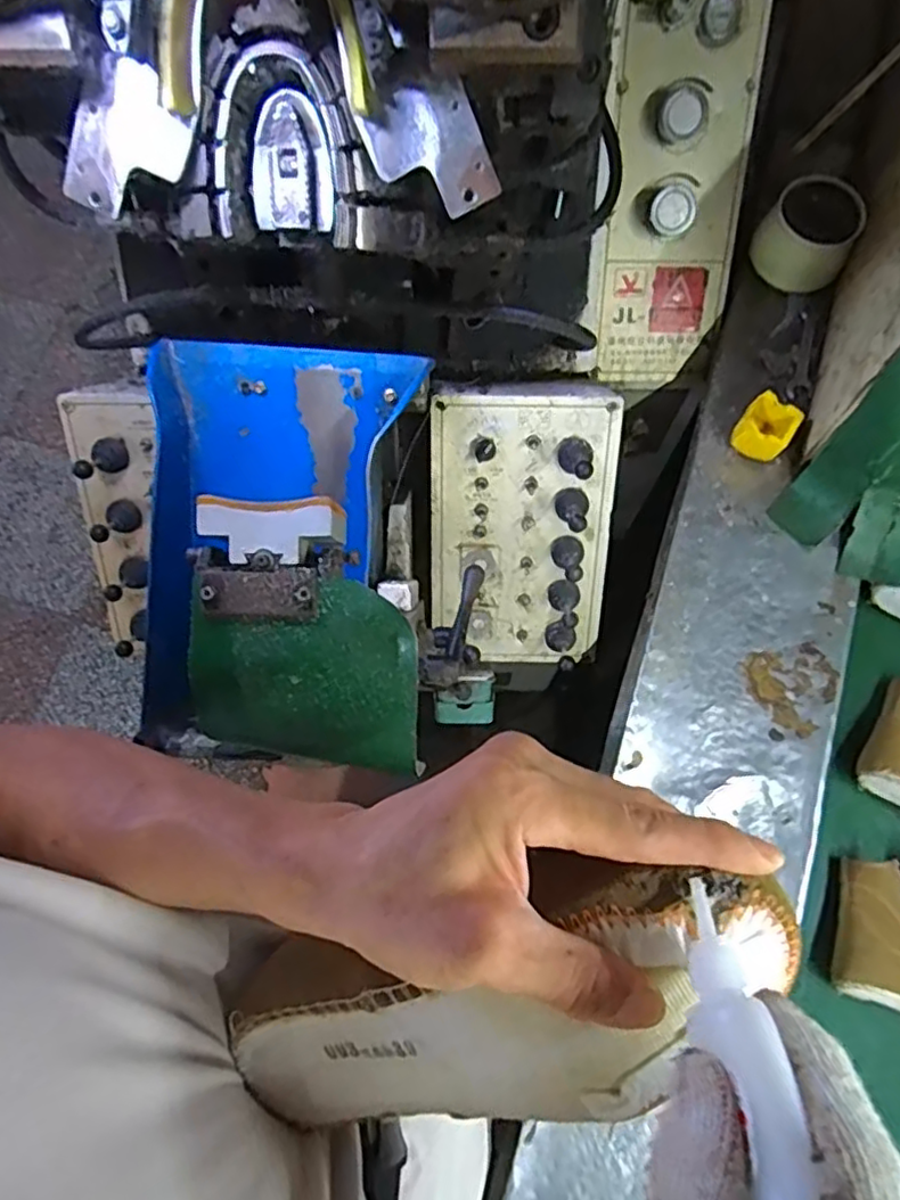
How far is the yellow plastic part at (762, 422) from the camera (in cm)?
86.5
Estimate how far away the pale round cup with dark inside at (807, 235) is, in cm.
92.6
